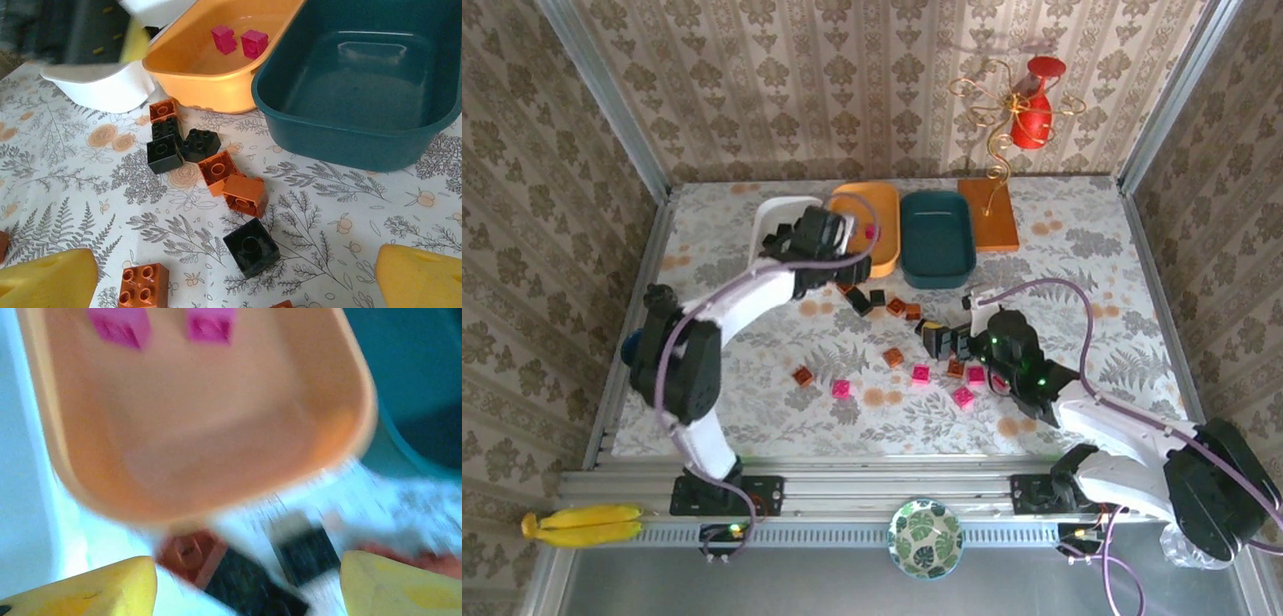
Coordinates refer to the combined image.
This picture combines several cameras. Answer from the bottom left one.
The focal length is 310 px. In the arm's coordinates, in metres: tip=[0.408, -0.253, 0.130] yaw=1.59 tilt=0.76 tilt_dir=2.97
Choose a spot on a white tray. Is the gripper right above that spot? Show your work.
White tray: at (10, 503)
Spot straight below the gripper: (221, 559)
Error right in the picture ≈ -0.127 m
Error up in the picture ≈ 0.033 m
Picture right, in the arm's axes = (cos(yaw), sin(yaw)) = (cos(1.59), sin(1.59)) = (-0.019, 1.000)
Picture up, in the arm's axes = (-sin(yaw), cos(yaw)) = (-1.000, -0.019)
Move = error right * picture right + error up * picture up = -0.127 * (-0.019, 1.000) + 0.033 * (-1.000, -0.019) = (-0.031, -0.128) m
Target = tip + move = (0.408, -0.253) + (-0.031, -0.128) = (0.377, -0.381) m
Length of the move = sqrt((-0.031)^2 + (-0.128)^2) = 0.132 m
Lined up (within 0.02 m)? 0.132 >= 0.02, so no
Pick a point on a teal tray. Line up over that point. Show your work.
Teal tray: at (431, 383)
Spot straight below the gripper: (221, 559)
Error right in the picture ≈ 0.173 m
Error up in the picture ≈ 0.133 m
Picture right, in the arm's axes = (cos(yaw), sin(yaw)) = (cos(1.59), sin(1.59)) = (-0.019, 1.000)
Picture up, in the arm's axes = (-sin(yaw), cos(yaw)) = (-1.000, -0.019)
Move = error right * picture right + error up * picture up = 0.173 * (-0.019, 1.000) + 0.133 * (-1.000, -0.019) = (-0.136, 0.170) m
Target = tip + move = (0.408, -0.253) + (-0.136, 0.170) = (0.272, -0.083) m
Length of the move = sqrt((-0.136)^2 + 0.170^2) = 0.218 m
Lined up before the move (within 0.02 m)? 0.218 >= 0.02, so no
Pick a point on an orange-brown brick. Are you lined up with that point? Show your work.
Orange-brown brick: at (190, 555)
Spot straight below the gripper: (221, 559)
Error right in the picture ≈ -0.018 m
Error up in the picture ≈ 0.002 m
Picture right, in the arm's axes = (cos(yaw), sin(yaw)) = (cos(1.59), sin(1.59)) = (-0.019, 1.000)
Picture up, in the arm's axes = (-sin(yaw), cos(yaw)) = (-1.000, -0.019)
Move = error right * picture right + error up * picture up = -0.018 * (-0.019, 1.000) + 0.002 * (-1.000, -0.019) = (-0.002, -0.018) m
Target = tip + move = (0.408, -0.253) + (-0.002, -0.018) = (0.406, -0.271) m
Length of the move = sqrt((-0.002)^2 + (-0.018)^2) = 0.018 m
Lined up (within 0.02 m)? 0.018 < 0.02, so yes
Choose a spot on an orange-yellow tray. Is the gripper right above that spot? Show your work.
Orange-yellow tray: at (224, 431)
Spot straight below the gripper: (221, 559)
Error right in the picture ≈ 0.004 m
Error up in the picture ≈ 0.083 m
Picture right, in the arm's axes = (cos(yaw), sin(yaw)) = (cos(1.59), sin(1.59)) = (-0.019, 1.000)
Picture up, in the arm's axes = (-sin(yaw), cos(yaw)) = (-1.000, -0.019)
Move = error right * picture right + error up * picture up = 0.004 * (-0.019, 1.000) + 0.083 * (-1.000, -0.019) = (-0.083, 0.002) m
Target = tip + move = (0.408, -0.253) + (-0.083, 0.002) = (0.325, -0.251) m
Length of the move = sqrt((-0.083)^2 + 0.002^2) = 0.083 m
Lined up (within 0.02 m)? 0.083 >= 0.02, so no
